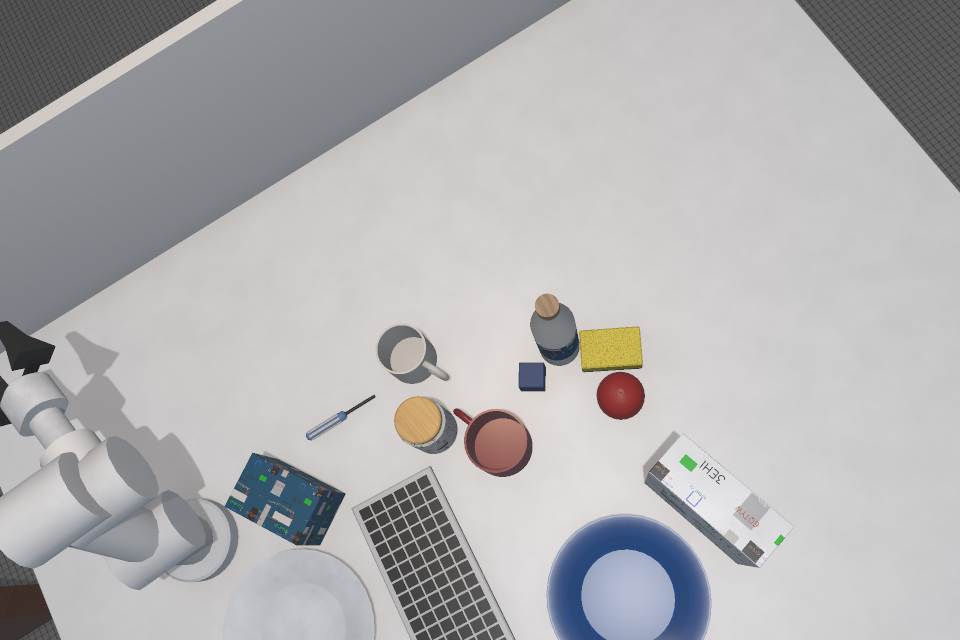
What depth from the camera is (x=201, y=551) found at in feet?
4.07

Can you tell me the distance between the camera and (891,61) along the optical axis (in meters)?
2.09

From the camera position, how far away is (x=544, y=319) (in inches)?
42.72

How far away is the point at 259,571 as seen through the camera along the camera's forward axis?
1260 mm

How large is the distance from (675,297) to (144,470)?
76.1cm

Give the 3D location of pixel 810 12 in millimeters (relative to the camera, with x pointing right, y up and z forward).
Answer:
(812, 755, 2149)

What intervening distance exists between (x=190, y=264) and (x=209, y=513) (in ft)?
1.33

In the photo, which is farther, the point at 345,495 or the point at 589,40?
the point at 589,40

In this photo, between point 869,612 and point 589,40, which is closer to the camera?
point 869,612

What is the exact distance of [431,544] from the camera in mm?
1239

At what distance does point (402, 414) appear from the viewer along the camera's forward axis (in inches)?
46.60

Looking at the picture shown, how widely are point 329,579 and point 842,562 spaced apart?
70.6cm

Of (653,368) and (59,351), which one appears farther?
(59,351)

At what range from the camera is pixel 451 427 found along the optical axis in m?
1.24

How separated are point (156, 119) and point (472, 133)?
0.48 metres

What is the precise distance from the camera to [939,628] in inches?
44.41

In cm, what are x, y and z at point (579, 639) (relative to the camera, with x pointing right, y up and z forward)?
(13.4, -43.1, 118.0)

